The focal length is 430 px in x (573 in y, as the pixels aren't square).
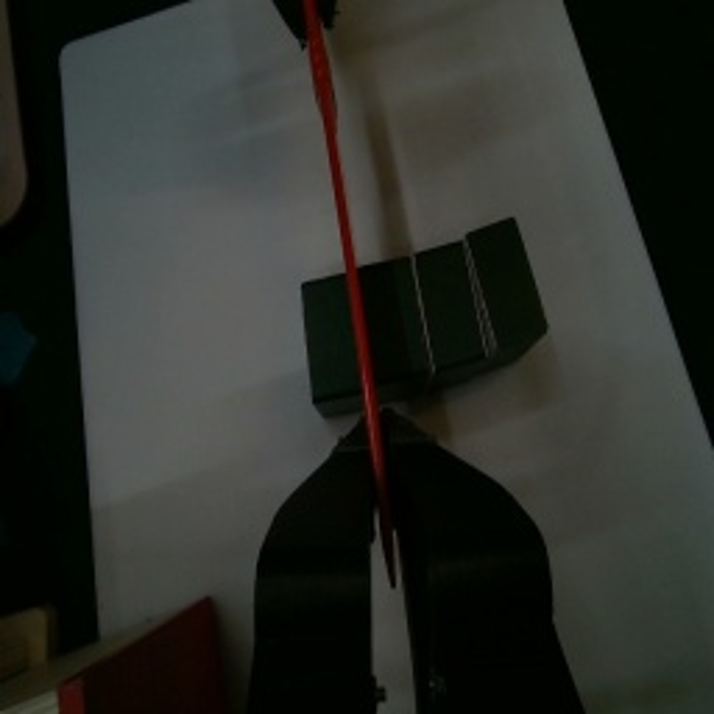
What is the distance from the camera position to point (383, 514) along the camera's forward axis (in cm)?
11.3

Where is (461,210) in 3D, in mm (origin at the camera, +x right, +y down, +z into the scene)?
(53, -59, 219)

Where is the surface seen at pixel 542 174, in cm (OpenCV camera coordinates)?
(9.5, -7.3, 21.9)

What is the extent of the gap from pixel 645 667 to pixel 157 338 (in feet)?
0.81

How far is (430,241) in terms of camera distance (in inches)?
8.53

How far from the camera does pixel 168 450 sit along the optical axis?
20.7 cm

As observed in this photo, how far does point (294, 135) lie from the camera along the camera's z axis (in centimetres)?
23.3

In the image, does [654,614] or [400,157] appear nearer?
[654,614]

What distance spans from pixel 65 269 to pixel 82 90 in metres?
0.08

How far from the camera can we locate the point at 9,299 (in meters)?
0.22

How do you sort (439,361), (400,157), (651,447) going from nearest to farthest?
(439,361)
(651,447)
(400,157)

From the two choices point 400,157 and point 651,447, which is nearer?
point 651,447

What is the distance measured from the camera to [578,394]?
19.9cm

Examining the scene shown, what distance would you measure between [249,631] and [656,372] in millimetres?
207

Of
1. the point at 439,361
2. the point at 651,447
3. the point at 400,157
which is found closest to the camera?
the point at 439,361

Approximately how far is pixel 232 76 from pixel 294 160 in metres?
0.06

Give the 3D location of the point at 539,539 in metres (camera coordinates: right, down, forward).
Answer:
(0.031, 0.023, 0.074)

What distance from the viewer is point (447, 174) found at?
22.2 centimetres

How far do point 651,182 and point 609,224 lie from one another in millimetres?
28

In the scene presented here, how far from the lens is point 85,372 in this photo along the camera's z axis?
0.21 m

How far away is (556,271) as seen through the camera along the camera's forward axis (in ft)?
0.69

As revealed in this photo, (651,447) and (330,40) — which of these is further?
(330,40)

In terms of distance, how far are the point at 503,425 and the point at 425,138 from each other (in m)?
0.12
